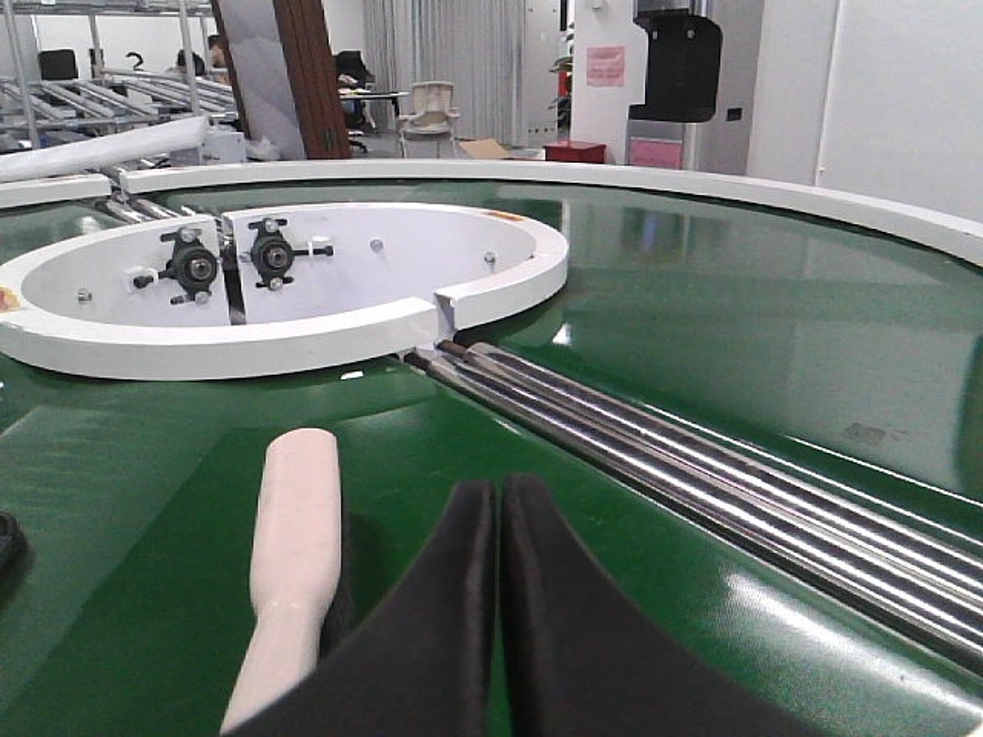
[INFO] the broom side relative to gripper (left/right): Left
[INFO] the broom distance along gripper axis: 0.170 meters
